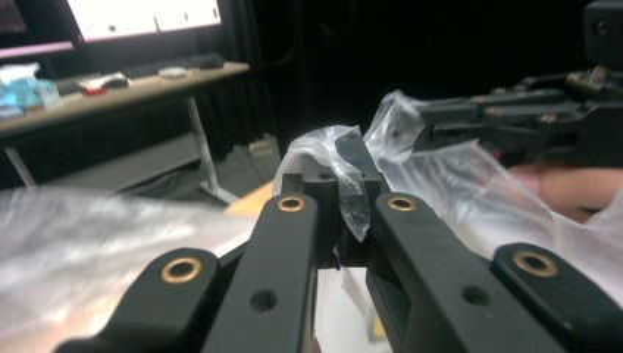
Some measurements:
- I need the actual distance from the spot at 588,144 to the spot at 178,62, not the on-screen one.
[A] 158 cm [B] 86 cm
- [A] 158 cm
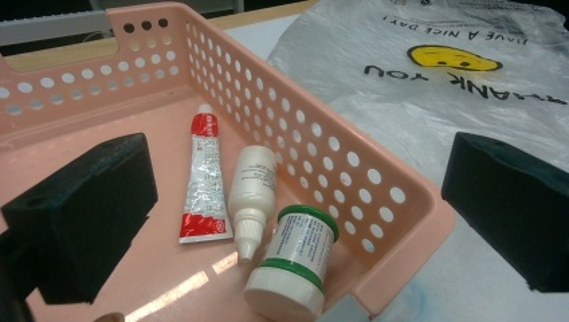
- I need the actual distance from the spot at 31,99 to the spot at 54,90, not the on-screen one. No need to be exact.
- 2 cm
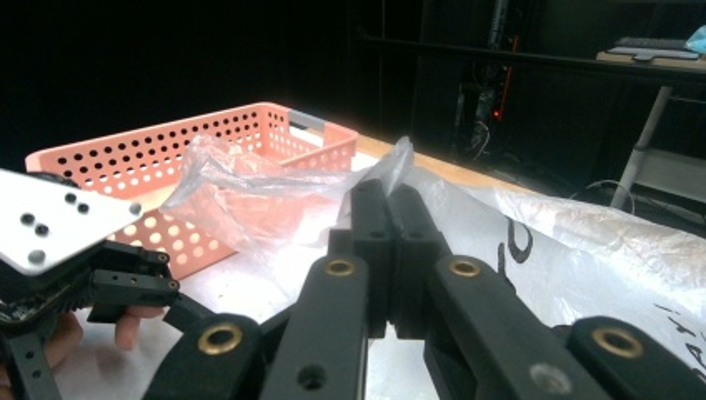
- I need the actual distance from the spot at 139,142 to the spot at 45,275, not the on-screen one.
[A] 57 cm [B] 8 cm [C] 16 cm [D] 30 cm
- [D] 30 cm
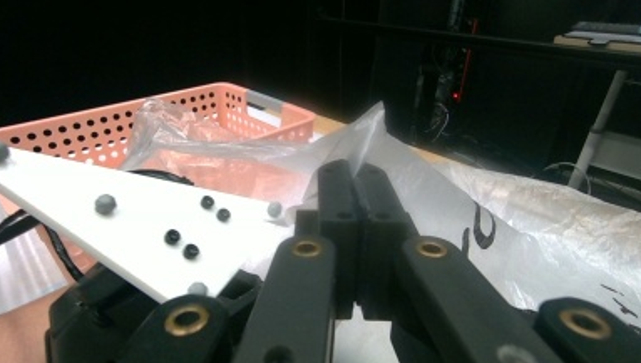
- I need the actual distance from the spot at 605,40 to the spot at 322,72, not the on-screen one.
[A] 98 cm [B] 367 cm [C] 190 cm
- [A] 98 cm
